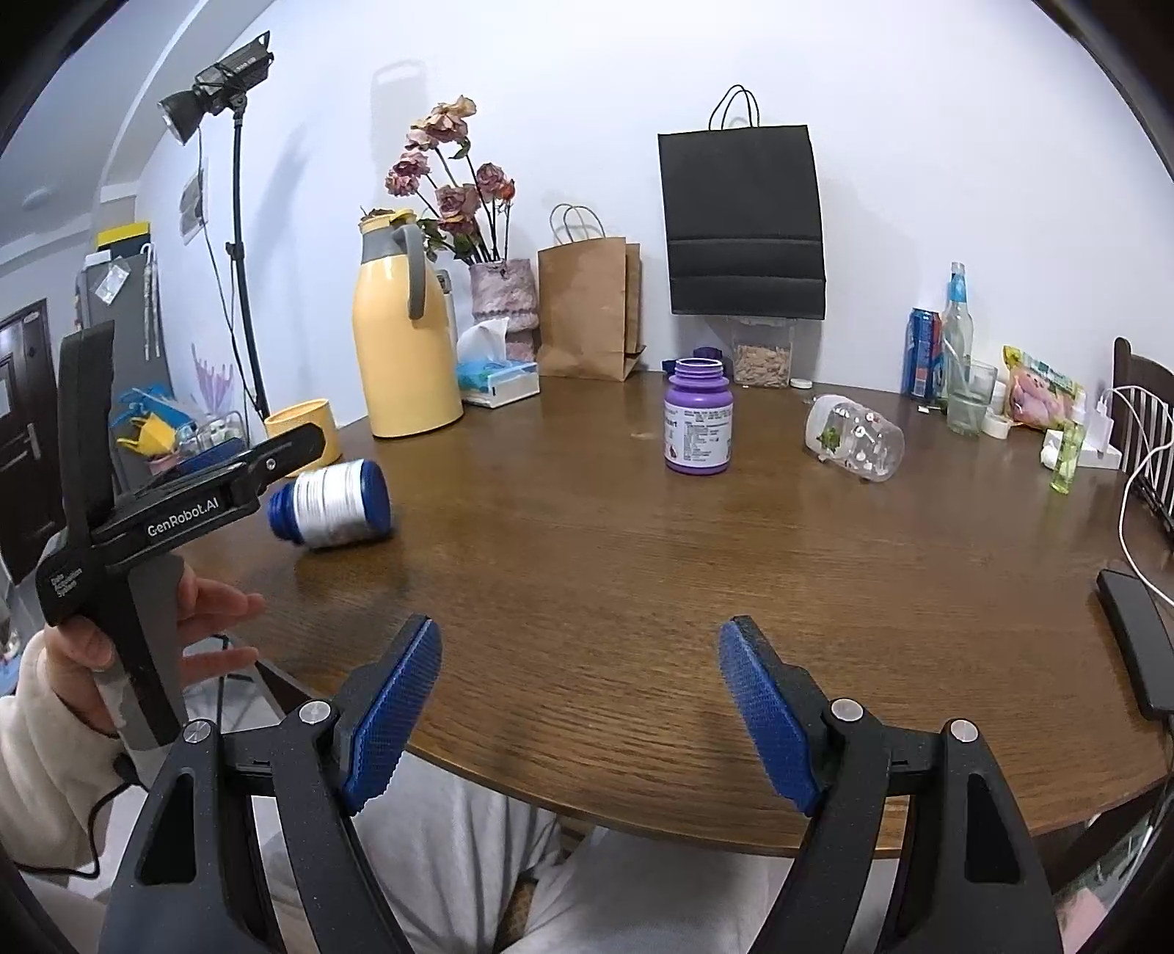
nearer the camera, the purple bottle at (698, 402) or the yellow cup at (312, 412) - the purple bottle
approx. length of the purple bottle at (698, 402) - 11 cm
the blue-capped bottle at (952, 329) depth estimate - 56 cm
